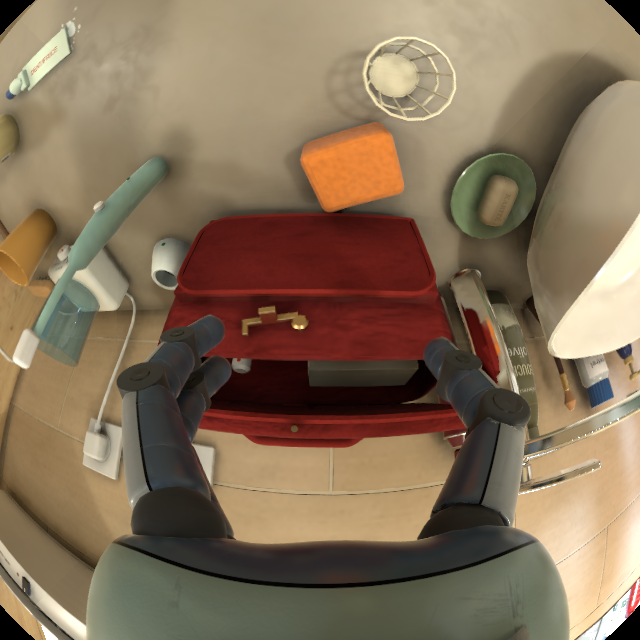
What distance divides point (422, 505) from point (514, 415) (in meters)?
0.265

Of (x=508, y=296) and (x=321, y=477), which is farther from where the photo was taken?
(x=508, y=296)

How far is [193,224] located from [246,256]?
119 millimetres

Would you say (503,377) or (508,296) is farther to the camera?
(508,296)

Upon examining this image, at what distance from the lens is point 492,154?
0.168 metres

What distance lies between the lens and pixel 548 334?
7.67 inches

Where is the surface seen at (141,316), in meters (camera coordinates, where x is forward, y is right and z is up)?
(0.402, -0.333, 0.007)

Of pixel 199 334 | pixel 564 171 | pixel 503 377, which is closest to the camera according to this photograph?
pixel 199 334

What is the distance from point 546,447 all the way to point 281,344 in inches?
10.66

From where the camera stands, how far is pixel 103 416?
0.964ft

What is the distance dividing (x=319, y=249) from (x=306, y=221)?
0.150 ft

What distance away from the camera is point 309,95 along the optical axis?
155 mm

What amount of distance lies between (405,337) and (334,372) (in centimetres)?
6.2

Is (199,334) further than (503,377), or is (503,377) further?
(503,377)

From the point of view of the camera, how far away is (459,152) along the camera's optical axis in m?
0.186

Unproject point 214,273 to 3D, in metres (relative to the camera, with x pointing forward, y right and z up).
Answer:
(0.199, -0.087, 0.039)

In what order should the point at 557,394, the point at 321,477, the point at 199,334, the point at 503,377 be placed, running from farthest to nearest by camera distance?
the point at 557,394 → the point at 321,477 → the point at 503,377 → the point at 199,334

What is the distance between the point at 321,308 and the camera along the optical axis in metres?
0.193

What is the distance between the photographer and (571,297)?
0.475 feet

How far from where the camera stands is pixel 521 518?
199mm

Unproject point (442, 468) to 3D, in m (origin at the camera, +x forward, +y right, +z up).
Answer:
(0.260, 0.153, -0.185)

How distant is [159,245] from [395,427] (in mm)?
323

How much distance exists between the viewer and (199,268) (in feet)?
0.661
